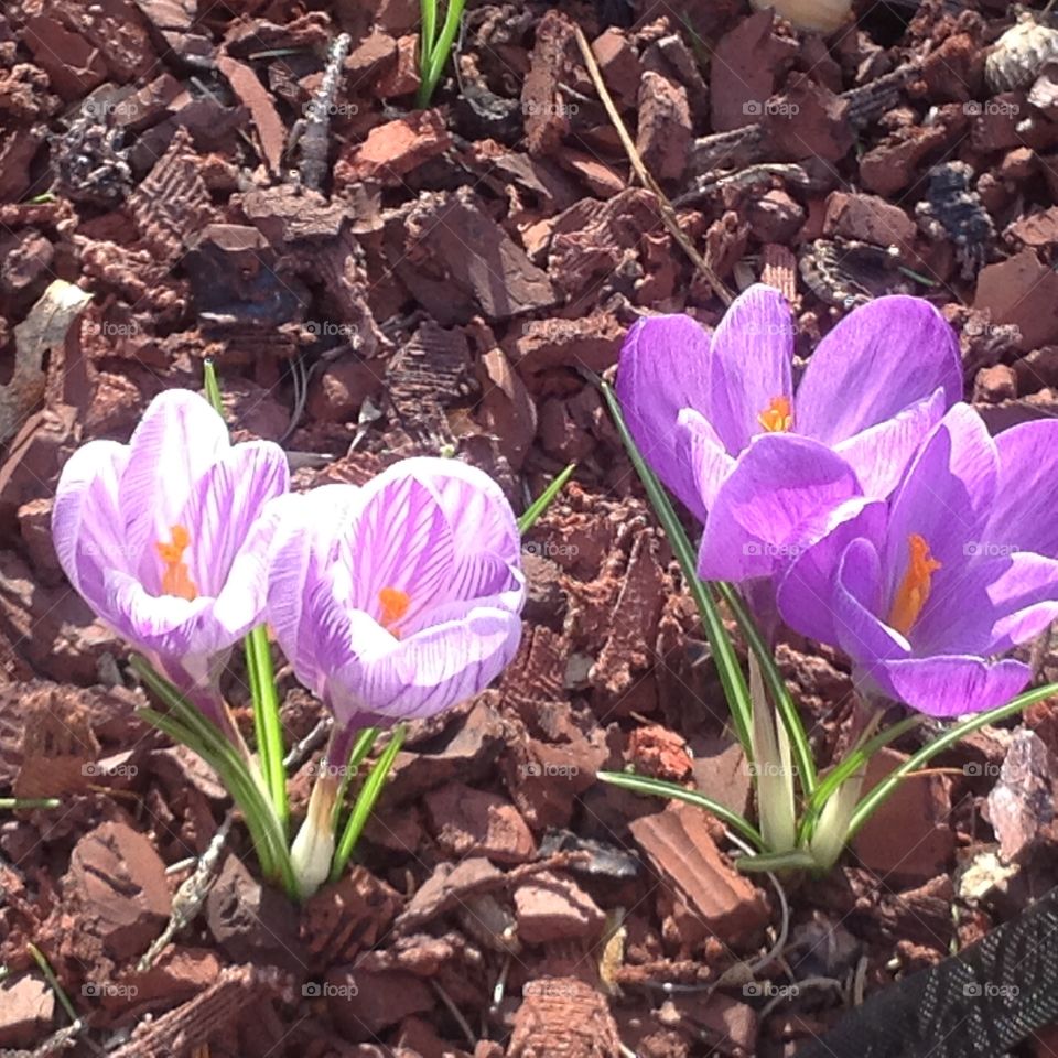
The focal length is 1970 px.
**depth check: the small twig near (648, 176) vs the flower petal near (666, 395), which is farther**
The small twig.

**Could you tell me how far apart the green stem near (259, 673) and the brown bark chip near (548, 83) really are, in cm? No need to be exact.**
17 cm.

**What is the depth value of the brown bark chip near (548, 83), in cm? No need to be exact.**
45 cm.

